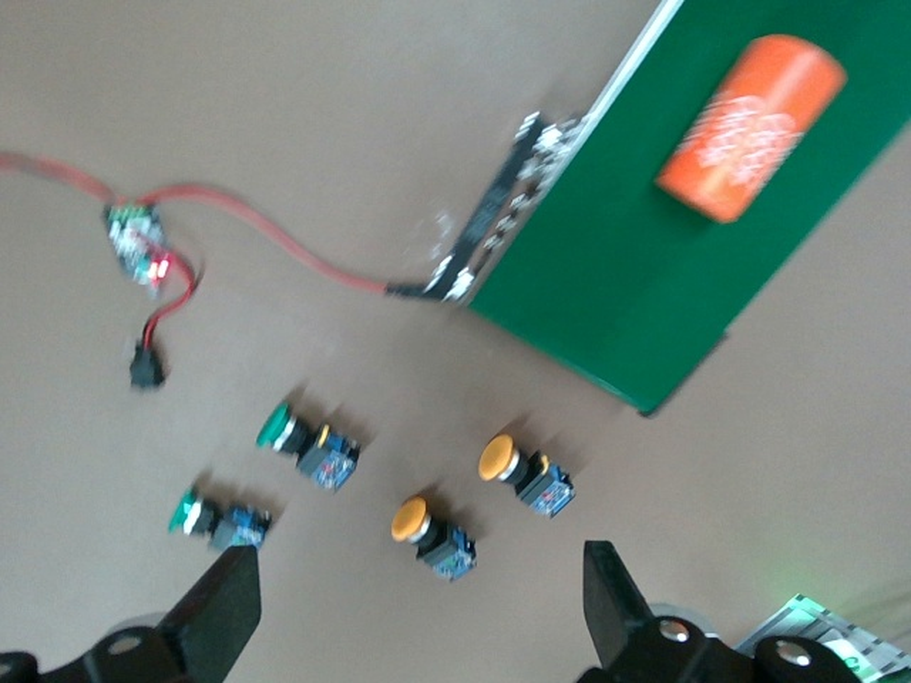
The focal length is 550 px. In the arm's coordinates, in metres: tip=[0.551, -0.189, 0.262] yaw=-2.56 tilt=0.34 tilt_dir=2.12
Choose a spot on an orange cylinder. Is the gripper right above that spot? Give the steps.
Orange cylinder: pixel (786, 78)
Spot straight below the gripper: (448, 279)
Offset right in the picture ~ 0.174 m
Offset up in the picture ~ 0.131 m
Picture right, in the arm's axes = (cos(yaw), sin(yaw)) = (cos(-2.56), sin(-2.56)) = (-0.836, -0.549)
Picture up, in the arm's axes = (-sin(yaw), cos(yaw)) = (0.549, -0.836)
Move = offset right * picture right + offset up * picture up = 0.174 * (-0.836, -0.549) + 0.131 * (0.549, -0.836) = (-0.074, -0.205) m
Goal = tip + move = (0.551, -0.189) + (-0.074, -0.205) = (0.477, -0.394) m
Distance to move = sqrt((-0.074)**2 + (-0.205)**2) = 0.218 m
Lined up (within 0.02 m)? 0.218 >= 0.02, so no
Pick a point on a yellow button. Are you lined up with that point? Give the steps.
Yellow button: pixel (409, 518)
Spot straight below the gripper: (448, 279)
Offset right in the picture ~ -0.039 m
Offset up in the picture ~ -0.205 m
Picture right, in the arm's axes = (cos(yaw), sin(yaw)) = (cos(-2.56), sin(-2.56)) = (-0.836, -0.549)
Picture up, in the arm's axes = (-sin(yaw), cos(yaw)) = (0.549, -0.836)
Move = offset right * picture right + offset up * picture up = -0.039 * (-0.836, -0.549) + (-0.205) * (0.549, -0.836) = (-0.080, 0.193) m
Goal = tip + move = (0.551, -0.189) + (-0.080, 0.193) = (0.471, 0.004) m
Distance to move = sqrt((-0.080)**2 + 0.193**2) = 0.209 m
Lined up (within 0.02 m)? 0.209 >= 0.02, so no
